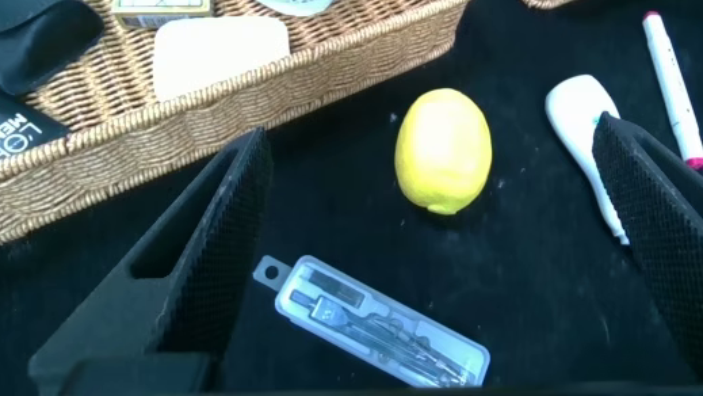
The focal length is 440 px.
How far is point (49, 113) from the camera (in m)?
0.274
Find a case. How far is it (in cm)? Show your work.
Location: (371, 323)
Edge pixels: (367, 363), (398, 303)
Size in the image = sqrt((398 - 367)^2 + (363 - 303)^2) = 68 px
Physical size ≈ 3.7 cm
Distance = focal length * physical size / size in the image = 440 * 3.7 / 68 = 23.9 cm
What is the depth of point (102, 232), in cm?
25.8
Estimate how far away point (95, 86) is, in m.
0.286
